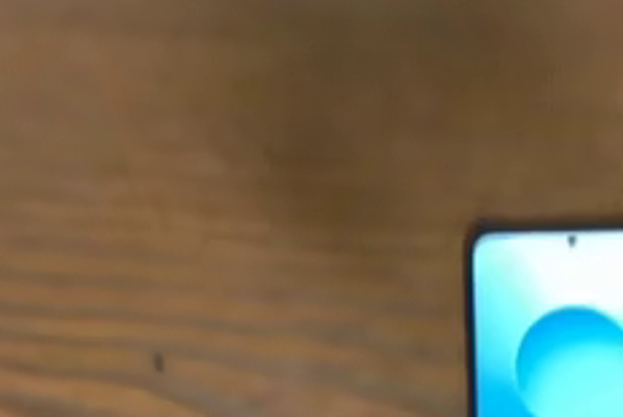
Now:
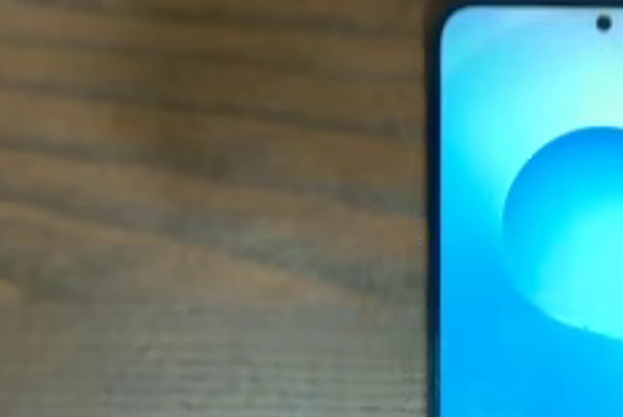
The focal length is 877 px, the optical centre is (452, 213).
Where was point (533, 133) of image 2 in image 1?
[531, 311]
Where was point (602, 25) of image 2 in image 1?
[571, 243]
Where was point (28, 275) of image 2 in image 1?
[213, 409]
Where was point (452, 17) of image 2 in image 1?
[479, 242]
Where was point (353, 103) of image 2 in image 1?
[419, 296]
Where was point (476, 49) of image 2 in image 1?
[495, 261]
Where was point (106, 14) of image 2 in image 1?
[270, 245]
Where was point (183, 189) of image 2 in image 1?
[314, 352]
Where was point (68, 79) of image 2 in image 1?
[246, 284]
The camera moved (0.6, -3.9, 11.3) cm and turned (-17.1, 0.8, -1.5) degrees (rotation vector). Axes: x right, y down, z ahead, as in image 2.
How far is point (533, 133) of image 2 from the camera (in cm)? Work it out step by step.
Match in image 1: (531, 311)
Lens distortion: small
Corrected for the turn = (531, 311) rotated by (17.1, -0.8, 1.5) degrees = (520, 49)
Shift in y = 49 - 133 = -84 px
Pixels from centre = 49 - 213 = -164 px
Depth = (focal length * move down - pixels from centre * move ahead) / shift = (877 * (-3.9) - (-164) * 11.3) / (-84) = (-3420.3 - (-1853.2)) / (-84) = -1567.1 / (-84) = 18.7 cm
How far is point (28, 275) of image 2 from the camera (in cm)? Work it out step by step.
Match in image 1: (213, 409)
Lens distortion: small
Corrected for the turn = (213, 409) rotated by (17.1, -0.8, 1.5) degrees = (203, 138)
Shift in x = 203 - 28 = 175 px
Pixels from centre = 203 - 452 = -249 px
Depth = (focal length * move right - pixels from centre * move ahead) / shift = (877 * 0.6 - (-249) * 11.3) / 175 = (526.2 - (-2813.7)) / 175 = 3339.9 / 175 = 19.1 cm
